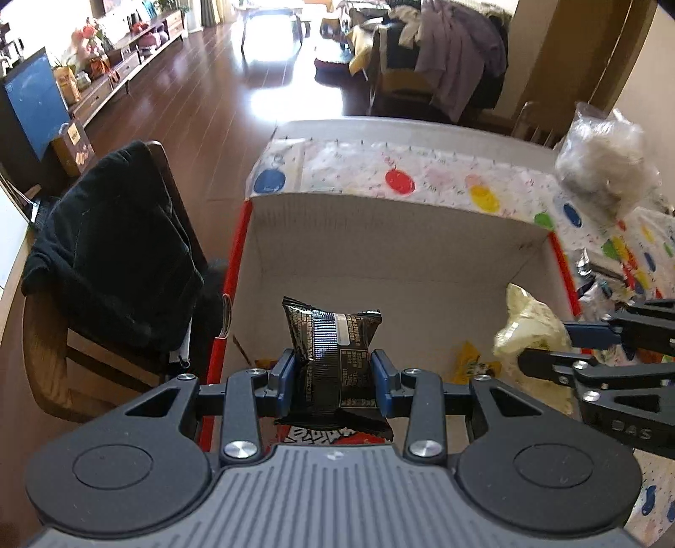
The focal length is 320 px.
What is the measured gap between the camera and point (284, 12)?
2194mm

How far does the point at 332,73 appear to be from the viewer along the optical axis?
2.00 m

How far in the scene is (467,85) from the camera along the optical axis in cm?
145.2

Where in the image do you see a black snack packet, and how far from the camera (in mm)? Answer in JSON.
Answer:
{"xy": [333, 350], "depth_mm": 142}

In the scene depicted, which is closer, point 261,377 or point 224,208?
point 261,377

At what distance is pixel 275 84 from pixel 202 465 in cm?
251.5

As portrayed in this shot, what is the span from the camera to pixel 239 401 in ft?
0.27

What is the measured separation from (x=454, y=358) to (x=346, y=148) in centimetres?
32.4

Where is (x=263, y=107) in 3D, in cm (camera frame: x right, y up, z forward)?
(-45.8, 114.2, 181.9)

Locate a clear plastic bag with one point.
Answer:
(608,160)

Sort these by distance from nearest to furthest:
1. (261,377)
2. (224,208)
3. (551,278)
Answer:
(261,377), (551,278), (224,208)

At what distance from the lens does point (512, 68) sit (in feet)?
4.91

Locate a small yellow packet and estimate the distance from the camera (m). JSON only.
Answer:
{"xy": [468, 363], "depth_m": 0.262}

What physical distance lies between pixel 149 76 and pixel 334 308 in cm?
325.4

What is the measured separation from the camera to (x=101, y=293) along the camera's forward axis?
1.139 feet

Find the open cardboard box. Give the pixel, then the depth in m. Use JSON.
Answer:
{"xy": [380, 236], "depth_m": 0.270}

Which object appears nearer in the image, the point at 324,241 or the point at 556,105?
the point at 324,241

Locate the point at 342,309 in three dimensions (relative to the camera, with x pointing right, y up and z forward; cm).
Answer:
(0.9, -2.7, 30.2)

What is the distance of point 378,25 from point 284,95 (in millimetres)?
840

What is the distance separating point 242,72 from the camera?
213.8 cm

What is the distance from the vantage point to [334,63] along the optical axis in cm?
192.8
